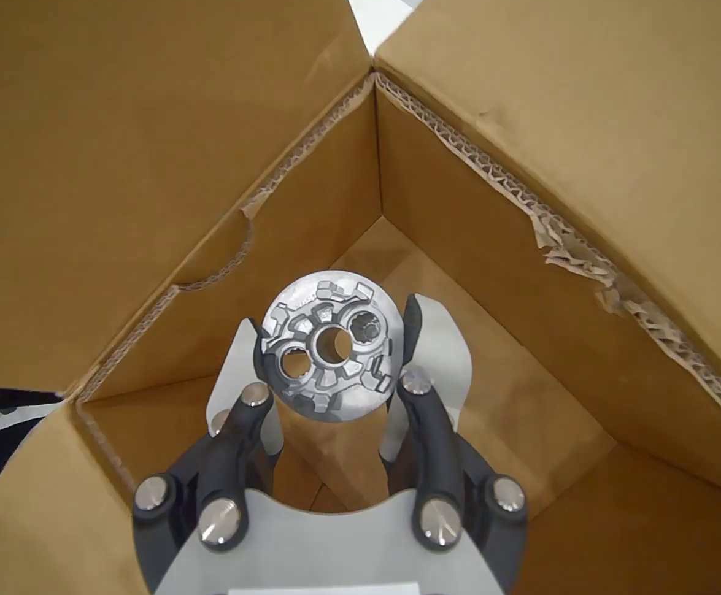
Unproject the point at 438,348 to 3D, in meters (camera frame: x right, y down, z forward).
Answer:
(0.024, 0.017, 0.095)

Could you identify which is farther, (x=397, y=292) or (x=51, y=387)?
(x=397, y=292)

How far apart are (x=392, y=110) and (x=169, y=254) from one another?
13.2 centimetres

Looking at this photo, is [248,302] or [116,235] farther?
[248,302]

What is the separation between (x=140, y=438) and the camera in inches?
6.27

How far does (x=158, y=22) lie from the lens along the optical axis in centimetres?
8.3

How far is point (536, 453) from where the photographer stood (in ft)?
0.84

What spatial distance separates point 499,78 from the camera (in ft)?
0.43

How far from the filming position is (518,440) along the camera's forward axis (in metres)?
0.26

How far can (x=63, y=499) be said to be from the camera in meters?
0.13

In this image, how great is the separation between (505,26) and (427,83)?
0.137 ft

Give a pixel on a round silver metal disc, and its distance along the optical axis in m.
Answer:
(331, 362), 0.109 m

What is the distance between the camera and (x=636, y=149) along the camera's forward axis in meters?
0.12

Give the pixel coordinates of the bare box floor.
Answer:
(512, 405)

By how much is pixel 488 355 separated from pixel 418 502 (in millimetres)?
232

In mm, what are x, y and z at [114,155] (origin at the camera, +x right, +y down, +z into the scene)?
(-87, -50, 98)

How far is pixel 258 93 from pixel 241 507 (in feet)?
0.46

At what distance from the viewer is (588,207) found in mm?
123

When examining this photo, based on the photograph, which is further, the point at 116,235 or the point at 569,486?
the point at 569,486
